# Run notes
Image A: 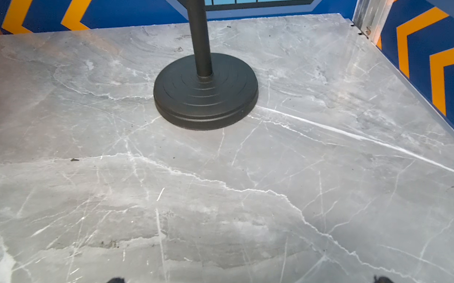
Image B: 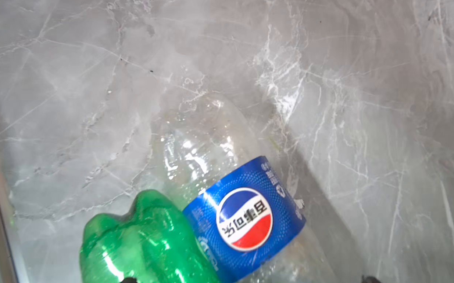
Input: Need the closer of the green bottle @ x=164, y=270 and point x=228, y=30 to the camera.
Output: The green bottle @ x=164, y=270.
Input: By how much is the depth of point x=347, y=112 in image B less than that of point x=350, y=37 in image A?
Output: 18.4 cm.
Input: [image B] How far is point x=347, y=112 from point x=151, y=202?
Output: 14.3 cm.
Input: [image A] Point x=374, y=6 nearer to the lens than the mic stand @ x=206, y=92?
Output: No.
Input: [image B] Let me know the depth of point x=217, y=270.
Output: 12.1 cm.
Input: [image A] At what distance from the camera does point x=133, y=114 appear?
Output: 27.0 cm.
